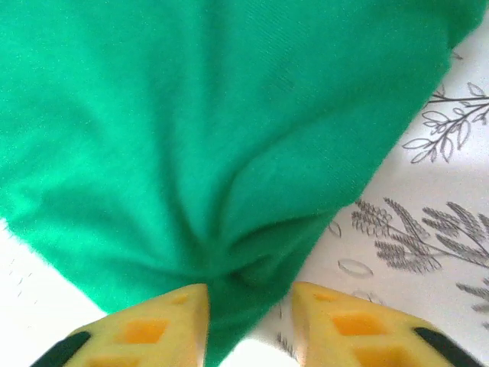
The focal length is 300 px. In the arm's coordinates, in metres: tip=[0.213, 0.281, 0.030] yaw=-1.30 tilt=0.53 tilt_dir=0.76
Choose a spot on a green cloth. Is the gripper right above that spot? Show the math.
Green cloth: pixel (187, 141)
Spot straight below the gripper: (254, 292)
Offset right in the image ~ -0.019 m
Offset up in the image ~ 0.050 m
Image right, in the arm's axes = (cos(yaw), sin(yaw)) = (cos(-1.30), sin(-1.30)) = (0.267, -0.964)
Image up, in the arm's axes = (-sin(yaw), cos(yaw)) = (0.964, 0.267)
Move = offset right * image right + offset up * image up = -0.019 * (0.267, -0.964) + 0.050 * (0.964, 0.267) = (0.043, 0.032) m
Target = tip + move = (0.213, 0.281) + (0.043, 0.032) = (0.256, 0.313) m
Distance to move = sqrt(0.043**2 + 0.032**2) = 0.054 m
Lined up (within 0.02 m)? 0.054 >= 0.02, so no
